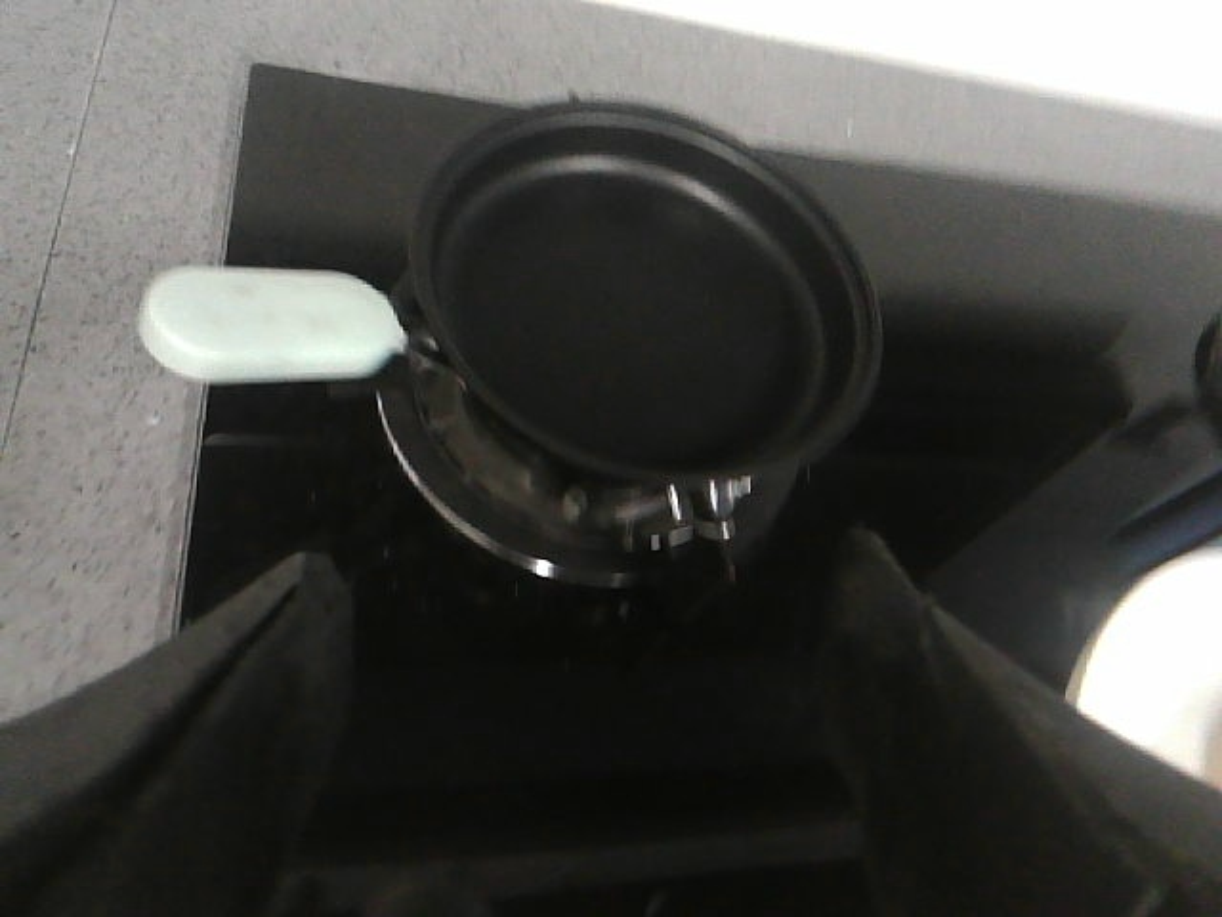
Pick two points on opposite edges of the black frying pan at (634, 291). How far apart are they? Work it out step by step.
Physical span ≈ 16.3 cm
Edges: (443, 167), (847, 429)
Span in the image = √((847 − 443)² + (429 − 167)²) = 482 px
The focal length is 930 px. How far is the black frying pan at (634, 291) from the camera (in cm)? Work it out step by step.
Distance from the camera = focal length × physical span / span in the image = 930 × 16.3 / 482 = 31.5 cm
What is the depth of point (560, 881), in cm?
29.5
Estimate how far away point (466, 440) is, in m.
0.348
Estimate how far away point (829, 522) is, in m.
0.393
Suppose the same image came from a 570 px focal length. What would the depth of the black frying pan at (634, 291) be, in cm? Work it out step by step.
Distance from the camera = focal length × physical span / span in the image = 570 × 16.3 / 482 = 19.3 cm
